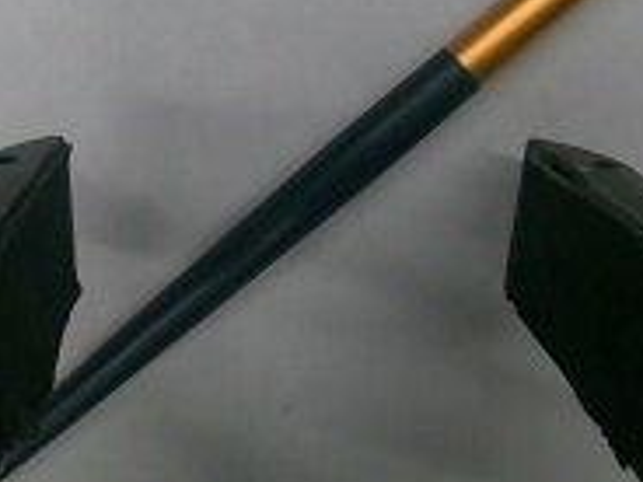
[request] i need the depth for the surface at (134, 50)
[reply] 10.8 cm.
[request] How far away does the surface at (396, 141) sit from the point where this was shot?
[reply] 10.4 cm.
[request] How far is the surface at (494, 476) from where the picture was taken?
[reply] 12.3 cm.
